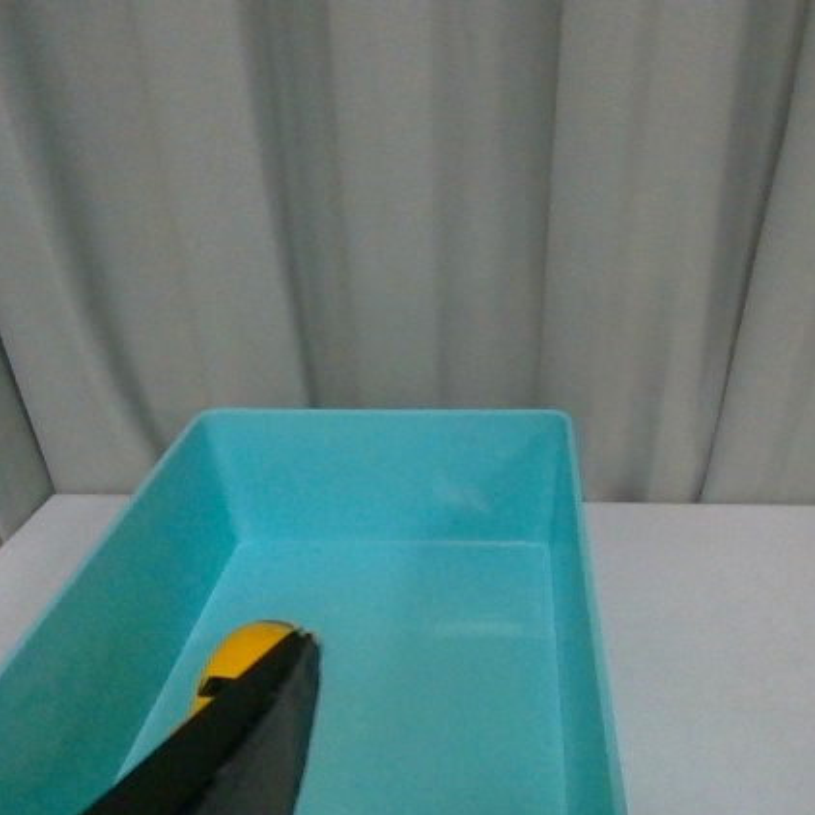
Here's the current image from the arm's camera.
<question>Side offset from my fingertips to the turquoise bin located at (591, 638)? Tell me briefly.</question>
<answer>It comes to 1.0 inches to the right.</answer>
<question>Would the turquoise bin located at (591, 638) remain out ahead of the end effector after it moves 13 inches forward? Return a boolean.</question>
<answer>false</answer>
<question>Looking through the gripper camera, what's the vertical distance between the gripper's aim line and the turquoise bin located at (591, 638)? Tell me briefly.</question>
<answer>5.7 inches down.</answer>
